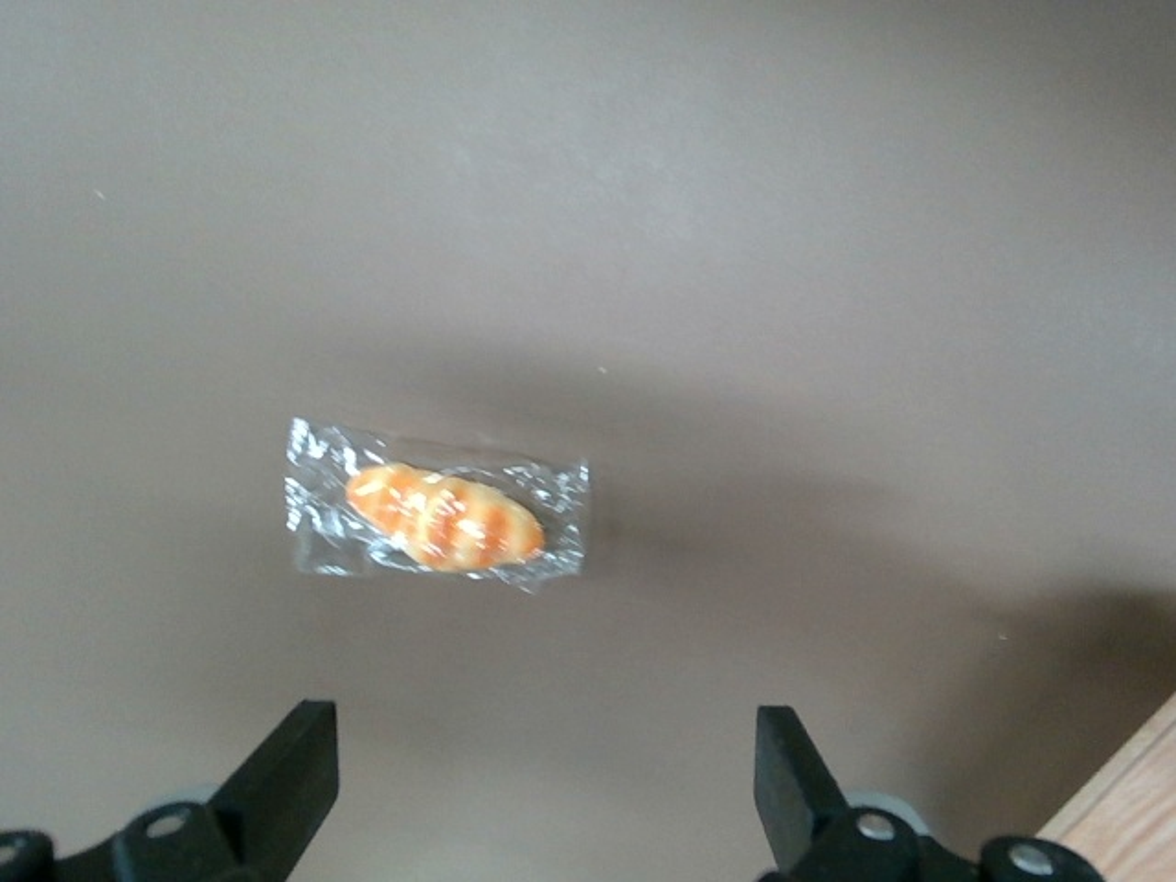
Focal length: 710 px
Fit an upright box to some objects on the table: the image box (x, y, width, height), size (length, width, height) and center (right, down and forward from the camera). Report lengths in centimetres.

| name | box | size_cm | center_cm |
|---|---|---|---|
| plastic wrapped bread | [285, 419, 305, 171] | [20.7, 10.2, 3.8] | [-10.5, 5.1, 47.8] |

